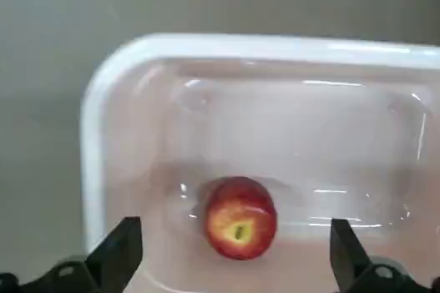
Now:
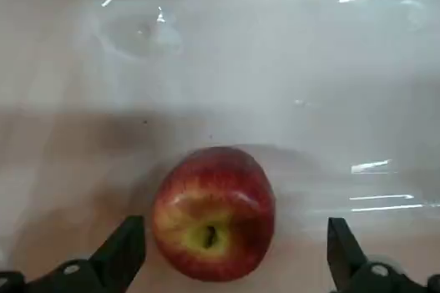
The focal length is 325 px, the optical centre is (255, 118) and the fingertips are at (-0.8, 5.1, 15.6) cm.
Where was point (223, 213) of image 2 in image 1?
[250, 219]
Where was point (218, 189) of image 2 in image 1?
[248, 205]
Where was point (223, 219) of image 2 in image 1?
[249, 223]
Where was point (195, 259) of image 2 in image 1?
[231, 245]
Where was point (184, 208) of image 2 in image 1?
[227, 215]
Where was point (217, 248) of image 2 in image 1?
[244, 240]
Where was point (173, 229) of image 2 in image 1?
[219, 227]
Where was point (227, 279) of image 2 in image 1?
[246, 258]
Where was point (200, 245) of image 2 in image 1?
[234, 237]
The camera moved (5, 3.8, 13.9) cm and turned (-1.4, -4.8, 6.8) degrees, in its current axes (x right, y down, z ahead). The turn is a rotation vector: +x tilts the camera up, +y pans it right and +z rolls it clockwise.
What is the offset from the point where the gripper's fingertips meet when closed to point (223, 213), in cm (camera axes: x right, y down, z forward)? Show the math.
In image 1: (250, 219)
Lens distortion: small
Without the rotation = (250, 219) rotated by (1.4, 4.8, -6.8) degrees = (289, 209)
Shift in x = 289 - 223 = 66 px
Pixels from centre = 289 - 255 = 34 px
Depth = (focal length * move right - pixels from centre * move ahead) / shift = (325 * 5 - 34 * 13.9) / 66 = (1625 - 472.6) / 66 = 1152.4 / 66 = 17.5 cm
Right of the camera = (x - centre x) * depth / focal length = (223 - 255) * 17.5 / 325 = -1.7 cm
Down from the camera = (y - centre y) * depth / focal length = (213 - 118) * 17.5 / 325 = 5.1 cm
From the fingertips = (right, down, depth) - fingertips = (-1.7, 5.1, 17.5) - (-0.8, 5.1, 15.6) = (-0.9, 0.0, 1.9) cm
Between the fingers? no
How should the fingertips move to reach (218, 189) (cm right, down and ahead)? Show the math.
In image 1: (248, 205)
Lens distortion: small
Without the rotation = (248, 205) rotated by (1.4, 4.8, -6.8) degrees = (285, 195)
Shift in x = 285 - 218 = 67 px
Pixels from centre = 285 - 255 = 30 px
Depth = (focal length * move right - pixels from centre * move ahead) / shift = (325 * 5 - 30 * 13.9) / 67 = (1625 - 417) / 67 = 1208 / 67 = 18.0 cm
Right of the camera = (x - centre x) * depth / focal length = (218 - 255) * 18.0 / 325 = -2.0 cm
Down from the camera = (y - centre y) * depth / focal length = (189 - 118) * 18.0 / 325 = 3.9 cm
From the fingertips = (right, down, depth) - fingertips = (-2.0, 3.9, 18.0) - (-0.8, 5.1, 15.6) = (-1.2, -1.2, 2.4) cm
Between the fingers? no
